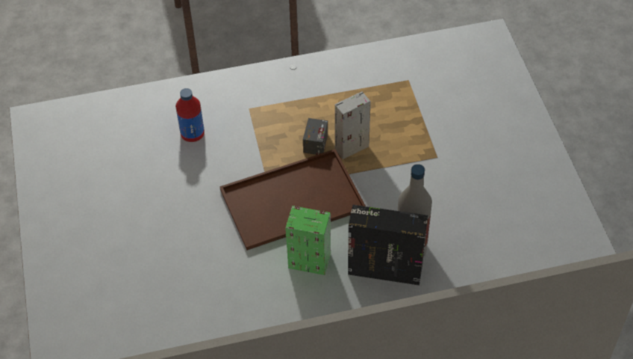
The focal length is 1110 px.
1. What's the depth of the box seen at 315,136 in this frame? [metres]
Roughly 2.76 metres.
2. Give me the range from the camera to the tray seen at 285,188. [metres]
Roughly 2.73 metres from the viewpoint.
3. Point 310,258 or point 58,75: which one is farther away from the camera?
Point 58,75 is the farther one.
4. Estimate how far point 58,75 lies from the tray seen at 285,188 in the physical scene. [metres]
~1.71 metres
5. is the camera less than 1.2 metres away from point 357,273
Nope.
